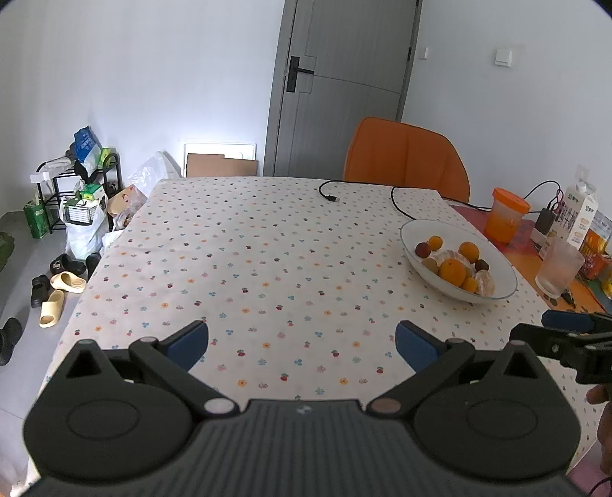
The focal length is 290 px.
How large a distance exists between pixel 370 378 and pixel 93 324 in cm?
28.8

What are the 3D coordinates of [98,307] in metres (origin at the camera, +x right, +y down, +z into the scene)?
(-0.232, 0.059, 0.255)

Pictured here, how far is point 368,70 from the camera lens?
152.2 centimetres

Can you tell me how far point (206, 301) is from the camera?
298 mm

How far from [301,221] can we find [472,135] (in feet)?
3.86

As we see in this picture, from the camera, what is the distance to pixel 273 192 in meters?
0.56

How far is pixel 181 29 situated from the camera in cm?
118.2

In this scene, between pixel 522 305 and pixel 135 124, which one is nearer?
pixel 522 305

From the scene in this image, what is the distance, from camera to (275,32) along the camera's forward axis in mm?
1316

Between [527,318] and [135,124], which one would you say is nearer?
[527,318]

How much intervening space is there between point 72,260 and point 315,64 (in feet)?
6.18

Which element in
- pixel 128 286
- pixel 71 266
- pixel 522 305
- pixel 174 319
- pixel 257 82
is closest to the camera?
pixel 174 319

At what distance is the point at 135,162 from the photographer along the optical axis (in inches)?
62.37

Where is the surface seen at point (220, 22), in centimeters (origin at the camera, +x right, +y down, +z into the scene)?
(-50.2, -138.4, 121.5)

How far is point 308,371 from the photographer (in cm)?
24.6

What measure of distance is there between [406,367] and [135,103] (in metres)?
1.94

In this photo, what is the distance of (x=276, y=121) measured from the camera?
5.347 feet
